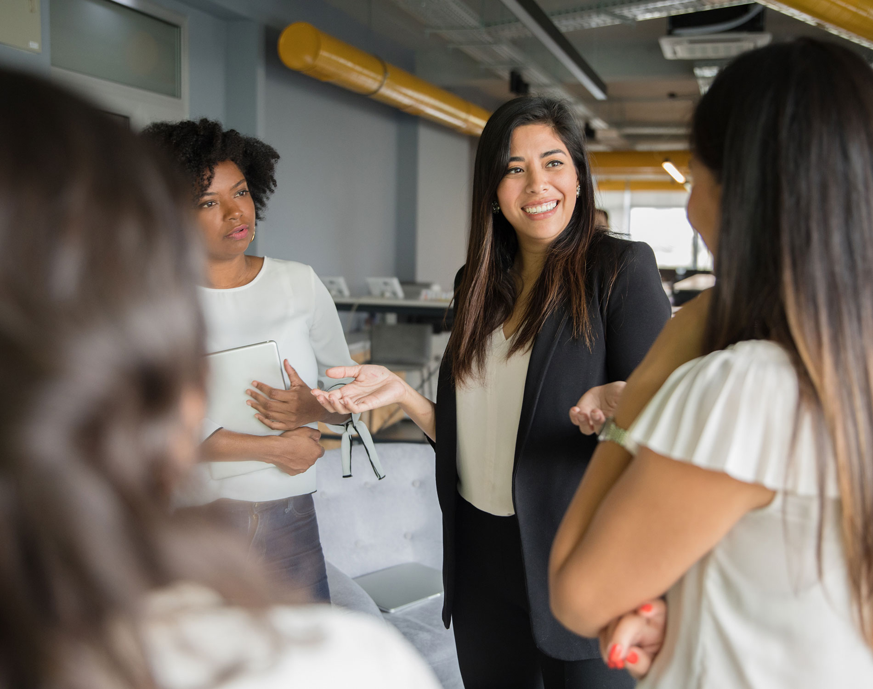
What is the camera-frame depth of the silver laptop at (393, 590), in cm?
238.5
